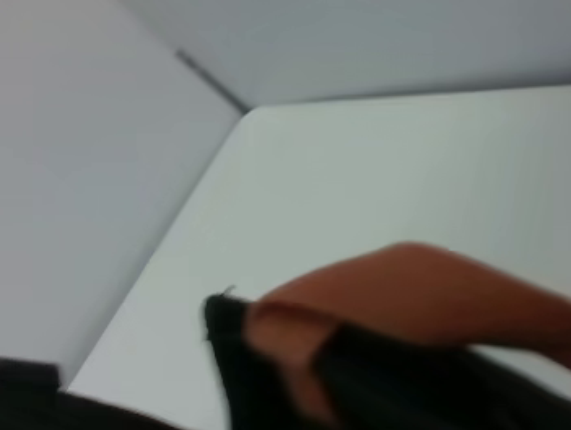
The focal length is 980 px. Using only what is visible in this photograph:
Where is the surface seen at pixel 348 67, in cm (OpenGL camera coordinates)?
(4.4, 10.3, -68.8)

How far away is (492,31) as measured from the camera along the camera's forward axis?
21.98 inches

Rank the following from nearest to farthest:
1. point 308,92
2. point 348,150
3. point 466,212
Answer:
point 466,212 → point 348,150 → point 308,92

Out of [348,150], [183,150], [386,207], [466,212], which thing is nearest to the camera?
[466,212]

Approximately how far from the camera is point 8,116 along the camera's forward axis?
0.767 metres

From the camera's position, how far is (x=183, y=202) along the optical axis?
84.8 cm

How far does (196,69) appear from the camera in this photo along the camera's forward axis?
83.9cm

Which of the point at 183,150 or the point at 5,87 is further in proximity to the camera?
the point at 183,150

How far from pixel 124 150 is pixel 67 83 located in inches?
2.73

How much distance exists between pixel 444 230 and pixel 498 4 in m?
0.128

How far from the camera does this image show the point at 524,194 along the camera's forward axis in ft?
1.712

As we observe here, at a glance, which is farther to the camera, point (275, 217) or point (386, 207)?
point (275, 217)

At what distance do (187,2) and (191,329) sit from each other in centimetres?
24.2

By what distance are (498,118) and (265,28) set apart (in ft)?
0.672

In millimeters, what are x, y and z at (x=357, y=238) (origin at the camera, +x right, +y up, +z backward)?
(45, -15, -613)

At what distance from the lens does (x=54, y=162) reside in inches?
31.04

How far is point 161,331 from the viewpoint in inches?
28.63

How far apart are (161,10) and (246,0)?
11.5 centimetres

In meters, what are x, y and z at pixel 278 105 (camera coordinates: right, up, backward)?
(-0.005, 0.090, -0.808)

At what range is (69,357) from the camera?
0.803m

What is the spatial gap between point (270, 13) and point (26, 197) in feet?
0.803

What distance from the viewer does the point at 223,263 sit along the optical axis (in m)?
0.719

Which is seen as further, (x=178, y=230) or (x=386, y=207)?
(x=178, y=230)
